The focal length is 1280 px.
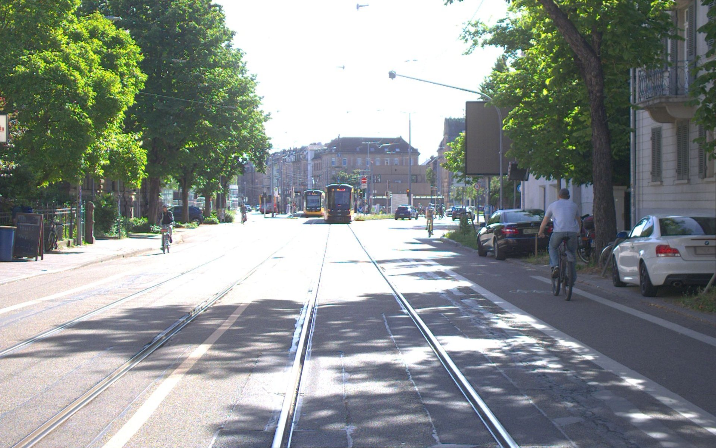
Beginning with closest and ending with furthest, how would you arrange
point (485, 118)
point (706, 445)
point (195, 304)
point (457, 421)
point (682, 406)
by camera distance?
point (706, 445), point (457, 421), point (682, 406), point (195, 304), point (485, 118)

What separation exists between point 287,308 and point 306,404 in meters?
8.68

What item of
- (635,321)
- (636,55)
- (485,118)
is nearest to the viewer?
(635,321)

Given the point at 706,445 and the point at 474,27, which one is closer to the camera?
the point at 706,445

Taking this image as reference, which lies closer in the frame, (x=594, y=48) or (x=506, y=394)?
(x=506, y=394)

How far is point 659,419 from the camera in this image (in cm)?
908

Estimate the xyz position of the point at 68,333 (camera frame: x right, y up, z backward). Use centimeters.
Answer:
(-342, -135, -1518)

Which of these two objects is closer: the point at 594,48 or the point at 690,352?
the point at 690,352

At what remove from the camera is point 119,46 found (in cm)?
4700

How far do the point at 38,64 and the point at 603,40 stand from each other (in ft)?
68.7

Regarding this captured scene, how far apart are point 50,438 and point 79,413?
3.77ft

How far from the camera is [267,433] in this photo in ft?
28.3

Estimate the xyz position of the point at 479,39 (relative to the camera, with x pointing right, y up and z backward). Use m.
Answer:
(4.35, 6.28, -44.89)

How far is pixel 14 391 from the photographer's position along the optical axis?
10320mm

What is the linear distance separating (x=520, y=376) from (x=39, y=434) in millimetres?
4681

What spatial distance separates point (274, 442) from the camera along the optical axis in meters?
8.44

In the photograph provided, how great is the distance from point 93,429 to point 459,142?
52104mm

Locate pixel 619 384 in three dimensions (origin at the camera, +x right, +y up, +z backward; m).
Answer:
(2.27, -1.41, -10.96)

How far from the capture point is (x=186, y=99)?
225 ft

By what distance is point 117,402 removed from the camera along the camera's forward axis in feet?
32.4

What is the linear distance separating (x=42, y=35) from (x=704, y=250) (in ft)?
94.5

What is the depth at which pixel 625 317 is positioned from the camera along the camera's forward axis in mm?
17791

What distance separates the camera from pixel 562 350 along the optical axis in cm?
1365
